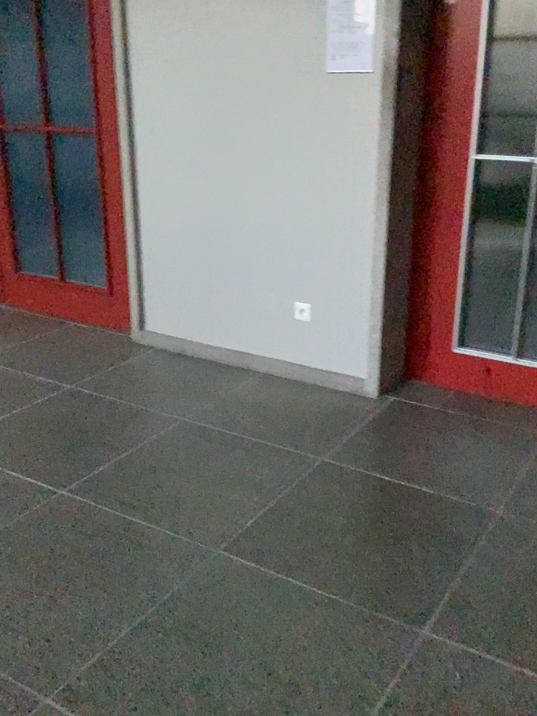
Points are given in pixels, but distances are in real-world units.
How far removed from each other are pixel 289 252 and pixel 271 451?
1.02 meters

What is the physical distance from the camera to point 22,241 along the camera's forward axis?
4.57 metres

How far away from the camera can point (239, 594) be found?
2176 mm

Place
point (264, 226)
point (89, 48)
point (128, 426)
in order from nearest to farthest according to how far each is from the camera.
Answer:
1. point (128, 426)
2. point (264, 226)
3. point (89, 48)

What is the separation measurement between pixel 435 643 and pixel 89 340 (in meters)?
2.70

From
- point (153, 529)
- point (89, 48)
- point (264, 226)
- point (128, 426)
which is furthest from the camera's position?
point (89, 48)

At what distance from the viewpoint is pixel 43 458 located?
9.55ft

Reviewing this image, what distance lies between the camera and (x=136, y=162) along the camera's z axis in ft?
12.6

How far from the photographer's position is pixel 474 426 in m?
3.19

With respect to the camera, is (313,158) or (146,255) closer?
(313,158)

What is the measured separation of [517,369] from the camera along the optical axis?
336 centimetres

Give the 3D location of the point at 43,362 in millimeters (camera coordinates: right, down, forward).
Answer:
(-1142, 21, 3847)

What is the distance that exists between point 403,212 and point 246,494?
1.51m

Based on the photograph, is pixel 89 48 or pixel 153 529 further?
pixel 89 48

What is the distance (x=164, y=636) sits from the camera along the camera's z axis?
6.60 feet

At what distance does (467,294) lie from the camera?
339cm

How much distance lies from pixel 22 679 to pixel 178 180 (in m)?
2.49

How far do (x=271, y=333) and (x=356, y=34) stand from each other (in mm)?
1426

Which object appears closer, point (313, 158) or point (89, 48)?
point (313, 158)

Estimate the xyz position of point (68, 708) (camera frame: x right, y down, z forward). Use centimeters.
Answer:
(-46, 81, 179)

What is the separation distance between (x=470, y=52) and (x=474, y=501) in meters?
1.79

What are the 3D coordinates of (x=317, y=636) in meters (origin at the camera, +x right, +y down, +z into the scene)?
(0.13, 0.73, 2.01)

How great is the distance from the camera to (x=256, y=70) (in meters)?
3.31
